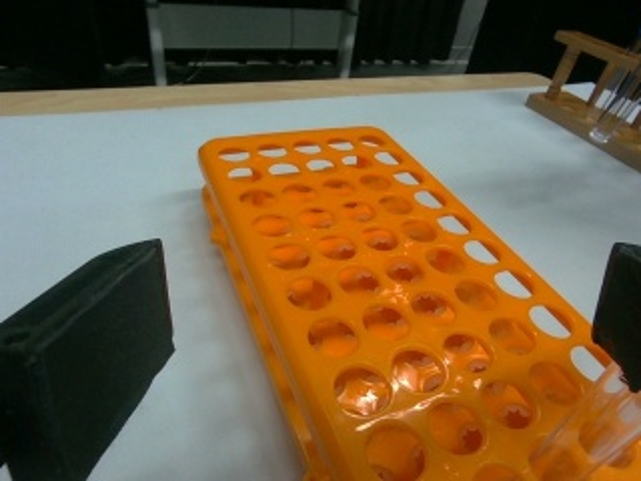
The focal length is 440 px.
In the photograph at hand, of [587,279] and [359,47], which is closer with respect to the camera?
[587,279]

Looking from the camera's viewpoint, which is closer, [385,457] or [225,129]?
[385,457]

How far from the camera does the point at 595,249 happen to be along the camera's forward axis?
30.2 centimetres

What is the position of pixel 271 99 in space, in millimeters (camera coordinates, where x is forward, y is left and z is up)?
(481, 53, 155)

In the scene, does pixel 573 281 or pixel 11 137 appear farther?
pixel 11 137

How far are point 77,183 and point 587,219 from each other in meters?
0.372

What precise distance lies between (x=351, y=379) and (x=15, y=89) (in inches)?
79.18

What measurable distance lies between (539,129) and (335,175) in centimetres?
32.6

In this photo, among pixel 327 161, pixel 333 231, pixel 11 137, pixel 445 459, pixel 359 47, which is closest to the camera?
pixel 445 459

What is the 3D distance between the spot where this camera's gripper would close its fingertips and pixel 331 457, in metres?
0.059

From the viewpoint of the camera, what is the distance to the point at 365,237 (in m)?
0.207

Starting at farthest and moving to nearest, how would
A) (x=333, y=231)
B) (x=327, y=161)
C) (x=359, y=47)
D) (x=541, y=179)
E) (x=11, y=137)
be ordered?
(x=359, y=47) > (x=541, y=179) > (x=11, y=137) > (x=327, y=161) > (x=333, y=231)

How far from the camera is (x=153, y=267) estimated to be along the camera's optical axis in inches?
3.17

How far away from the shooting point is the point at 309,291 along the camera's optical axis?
7.09 inches

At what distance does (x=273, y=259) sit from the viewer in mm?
187

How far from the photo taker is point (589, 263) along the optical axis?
0.289 metres

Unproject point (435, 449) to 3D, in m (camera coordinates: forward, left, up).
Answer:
(0.129, -0.035, -0.063)

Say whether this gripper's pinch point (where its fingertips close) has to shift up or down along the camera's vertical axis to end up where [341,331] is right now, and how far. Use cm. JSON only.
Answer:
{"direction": "down", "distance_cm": 2.7}

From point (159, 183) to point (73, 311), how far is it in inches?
10.06

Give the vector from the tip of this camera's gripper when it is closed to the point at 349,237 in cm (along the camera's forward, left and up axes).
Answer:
(8.9, 0.1, 0.9)

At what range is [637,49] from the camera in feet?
1.331

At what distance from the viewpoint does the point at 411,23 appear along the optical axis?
238.5 cm

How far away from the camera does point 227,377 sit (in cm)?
19.5

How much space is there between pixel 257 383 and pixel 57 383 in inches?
5.62

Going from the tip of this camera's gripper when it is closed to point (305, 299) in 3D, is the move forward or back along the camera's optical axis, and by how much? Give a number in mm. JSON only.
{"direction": "forward", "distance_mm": 65}

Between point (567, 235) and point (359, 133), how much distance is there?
0.171 meters

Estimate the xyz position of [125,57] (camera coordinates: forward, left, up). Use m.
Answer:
(1.969, 0.867, 0.816)
